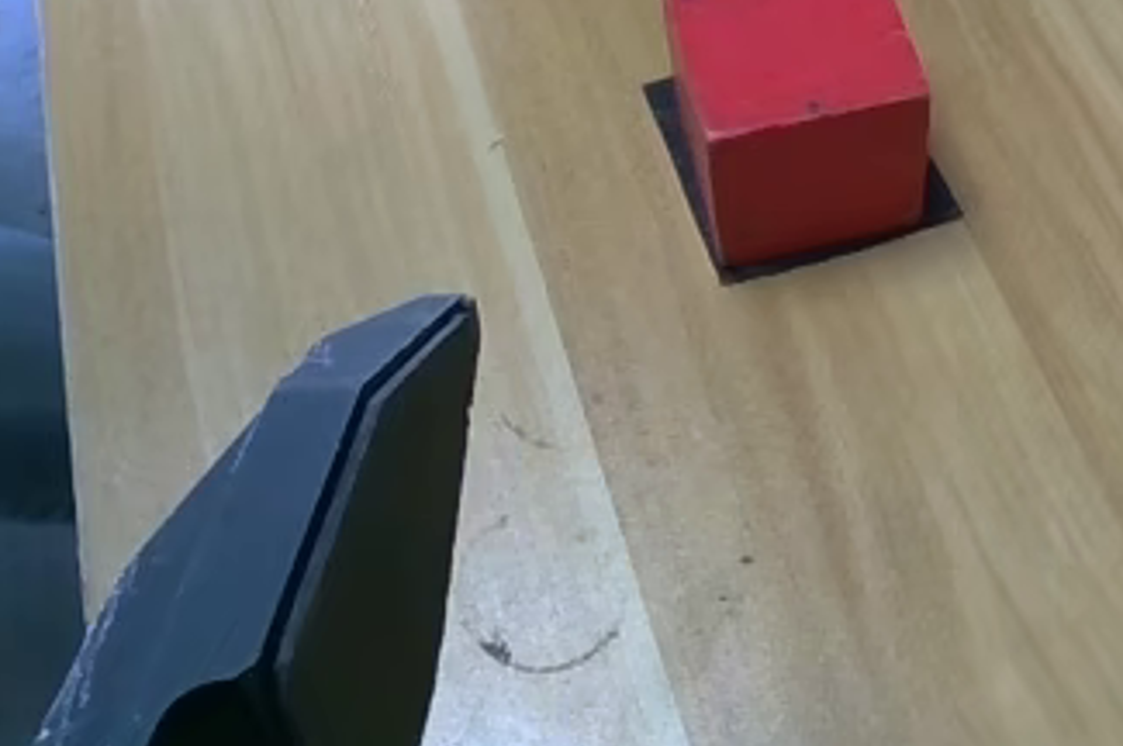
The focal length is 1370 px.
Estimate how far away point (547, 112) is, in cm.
28.3
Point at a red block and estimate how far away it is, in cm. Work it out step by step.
Pixel: (799, 77)
Opposite edges: (686, 124), (923, 77)
Span in pixels = sqrt((923 - 686)^2 + (124 - 77)^2) = 242 px
Actual span ≈ 4.1 cm
Distance from the camera = focal length * actual span / span in pixels = 1370 * 4.1 / 242 = 23.2 cm
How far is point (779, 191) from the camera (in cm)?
24.5
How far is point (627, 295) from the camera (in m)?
0.26
